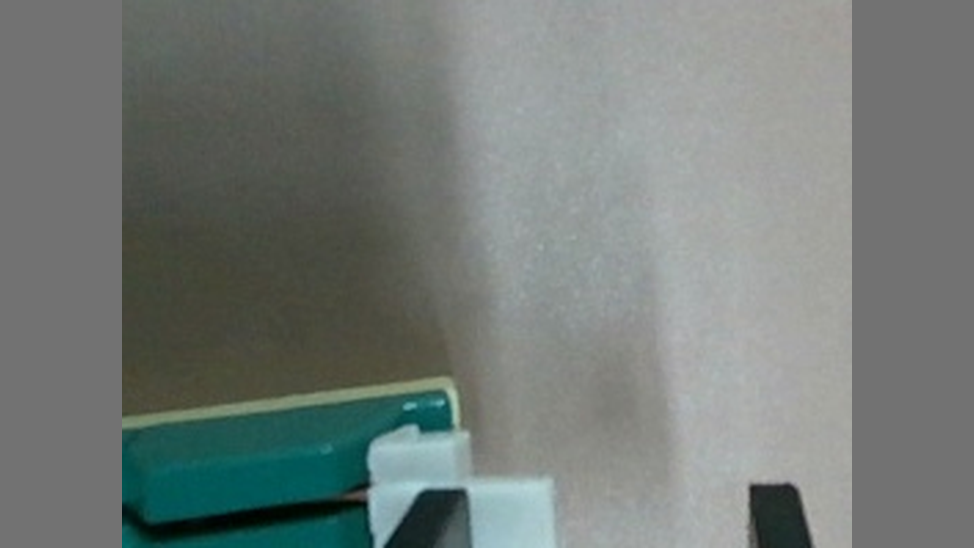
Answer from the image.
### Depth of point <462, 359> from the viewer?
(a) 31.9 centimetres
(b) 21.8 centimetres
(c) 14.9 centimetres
b

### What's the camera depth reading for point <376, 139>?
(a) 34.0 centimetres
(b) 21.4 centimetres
b

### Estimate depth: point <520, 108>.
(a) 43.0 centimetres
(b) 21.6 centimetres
b

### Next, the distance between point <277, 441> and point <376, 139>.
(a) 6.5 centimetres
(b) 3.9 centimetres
a

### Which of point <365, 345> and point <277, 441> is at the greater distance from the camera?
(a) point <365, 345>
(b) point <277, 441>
a

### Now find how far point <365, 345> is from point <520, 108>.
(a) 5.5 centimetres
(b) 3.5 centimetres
a

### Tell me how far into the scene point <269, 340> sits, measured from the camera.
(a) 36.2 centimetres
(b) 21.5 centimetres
b

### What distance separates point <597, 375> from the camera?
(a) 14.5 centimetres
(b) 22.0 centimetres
b

